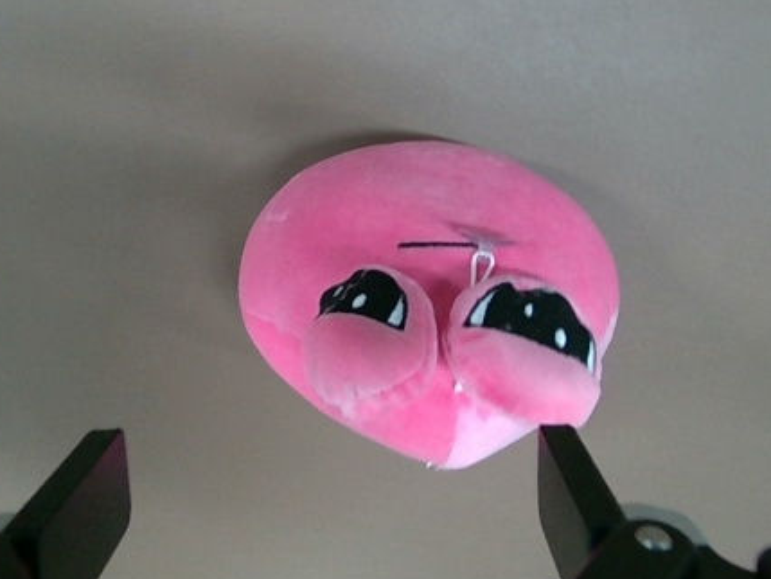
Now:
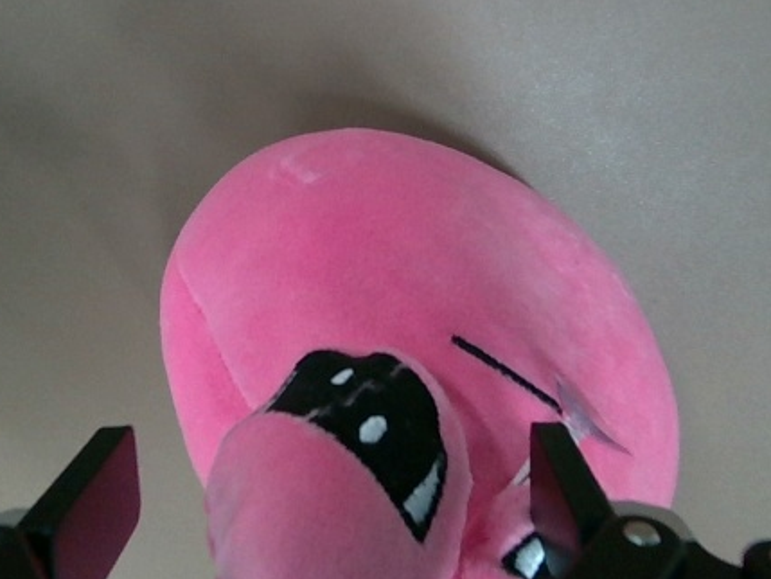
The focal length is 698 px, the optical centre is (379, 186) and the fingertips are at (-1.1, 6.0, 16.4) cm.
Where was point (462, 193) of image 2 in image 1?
[368, 170]
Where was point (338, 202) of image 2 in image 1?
[303, 217]
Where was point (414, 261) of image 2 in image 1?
[356, 221]
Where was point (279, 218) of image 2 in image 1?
[279, 246]
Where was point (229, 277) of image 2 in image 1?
[272, 293]
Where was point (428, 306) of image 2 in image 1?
[376, 238]
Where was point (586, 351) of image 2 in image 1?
[483, 208]
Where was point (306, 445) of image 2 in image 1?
[329, 322]
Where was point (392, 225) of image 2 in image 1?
[336, 210]
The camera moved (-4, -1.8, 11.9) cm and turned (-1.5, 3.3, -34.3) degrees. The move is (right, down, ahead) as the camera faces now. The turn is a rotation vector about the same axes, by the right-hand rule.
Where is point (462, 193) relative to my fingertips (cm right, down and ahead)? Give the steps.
Same point in image 1: (368, 170)
Lens distortion: small
Without the rotation = (368, 170) rotated by (1.5, -3.3, 34.3) degrees = (346, 138)
Parallax in x = 346 - 462 = -116 px
Pixels from centre = 346 - 379 = -33 px
Depth = (focal length * move right - pixels from centre * move ahead) / parallax = (698 * (-4) - (-33) * 11.9) / (-116) = (-2792 - (-392.7)) / (-116) = -2399.3 / (-116) = 20.7 cm
Right of the camera = (x - centre x) * depth / focal length = (462 - 379) * 20.7 / 698 = 2.5 cm
Down from the camera = (y - centre y) * depth / focal length = (193 - 186) * 20.7 / 698 = 0.2 cm
From the fingertips = (right, down, depth) - fingertips = (2.5, 0.2, 20.7) - (-1.1, 6.0, 16.4) = (3.6, -5.8, 4.3) cm
Between the fingers? no
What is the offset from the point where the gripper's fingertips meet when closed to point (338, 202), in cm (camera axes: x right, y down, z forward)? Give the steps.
Same point in image 1: (303, 217)
Lens distortion: small
Without the rotation = (303, 217) rotated by (1.5, -3.3, 34.3) degrees = (265, 140)
Parallax in x = 265 - 338 = -73 px
Pixels from centre = 265 - 379 = -114 px
Depth = (focal length * move right - pixels from centre * move ahead) / parallax = (698 * (-4) - (-114) * 11.9) / (-73) = (-2792 - (-1356.6)) / (-73) = -1435.4 / (-73) = 19.7 cm
Right of the camera = (x - centre x) * depth / focal length = (338 - 379) * 19.7 / 698 = -1.2 cm
Down from the camera = (y - centre y) * depth / focal length = (202 - 186) * 19.7 / 698 = 0.5 cm
From the fingertips = (right, down, depth) - fingertips = (-1.2, 0.5, 19.7) - (-1.1, 6.0, 16.4) = (-0.1, -5.5, 3.3) cm
Between the fingers? no
